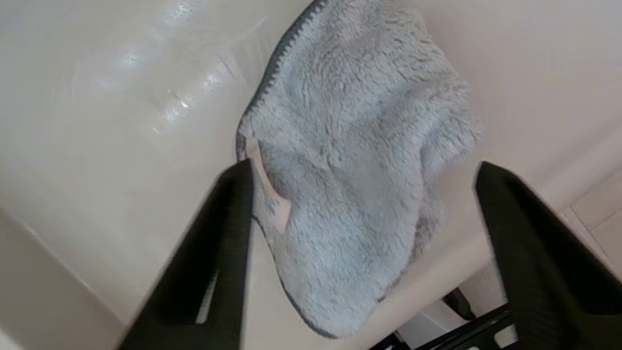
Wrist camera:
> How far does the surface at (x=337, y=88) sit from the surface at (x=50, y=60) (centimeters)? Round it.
approx. 16 centimeters
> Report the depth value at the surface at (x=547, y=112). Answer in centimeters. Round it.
approx. 23 centimeters
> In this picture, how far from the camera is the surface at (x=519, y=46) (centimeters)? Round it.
approx. 22 centimeters
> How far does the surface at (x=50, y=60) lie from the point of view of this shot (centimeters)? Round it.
approx. 26 centimeters
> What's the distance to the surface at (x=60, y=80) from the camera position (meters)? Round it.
approx. 0.26 meters
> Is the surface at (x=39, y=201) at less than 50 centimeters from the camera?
yes
